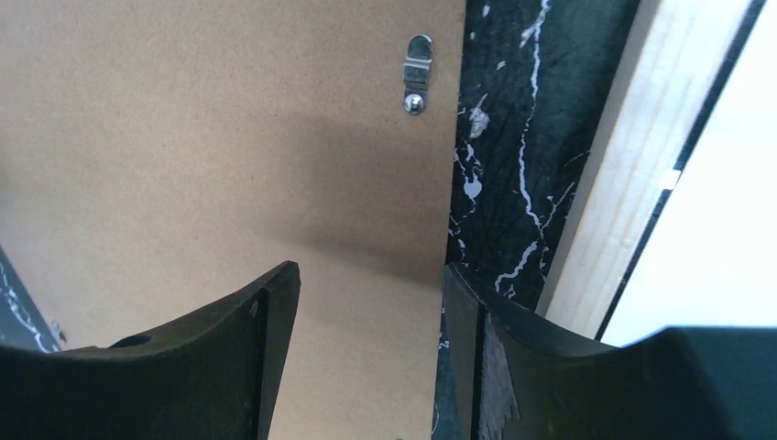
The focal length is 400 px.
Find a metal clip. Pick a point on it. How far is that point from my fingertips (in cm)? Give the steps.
Where the fingertips would meet: at (368, 271), depth ≈ 14.9 cm
Metal clip: at (419, 46), depth ≈ 11.8 cm
Ahead = object depth - fingertip depth = 11.8 - 14.9 = -3.1 cm
Right of the fingertips ≈ 1.7 cm
Down from the fingertips ≈ -7.0 cm
Distance = √(ahead² + right² + down²) = √((-3.1)² + 1.7² + (-7.0)²) = 7.8 cm
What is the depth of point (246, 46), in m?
0.137
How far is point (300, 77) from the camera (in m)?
0.136
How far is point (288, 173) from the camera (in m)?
0.157
